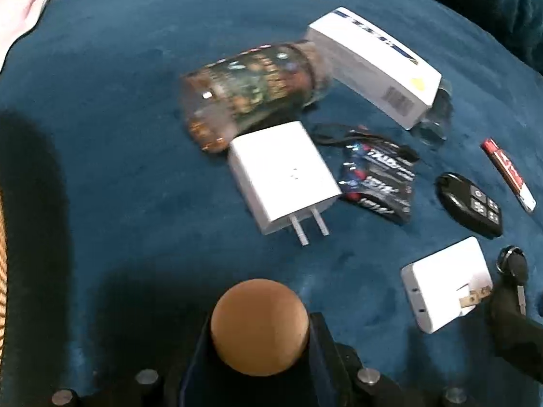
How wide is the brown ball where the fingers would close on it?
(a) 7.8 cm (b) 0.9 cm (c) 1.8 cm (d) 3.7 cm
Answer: d
